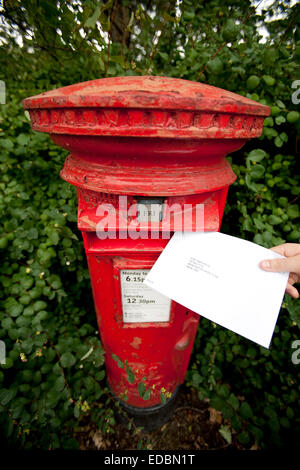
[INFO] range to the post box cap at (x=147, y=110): 53.5 cm.
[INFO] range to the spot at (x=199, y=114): 55.7 cm.
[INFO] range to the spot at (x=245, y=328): 74.9 cm.
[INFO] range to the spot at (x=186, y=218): 74.9 cm.
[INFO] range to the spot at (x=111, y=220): 73.0 cm.
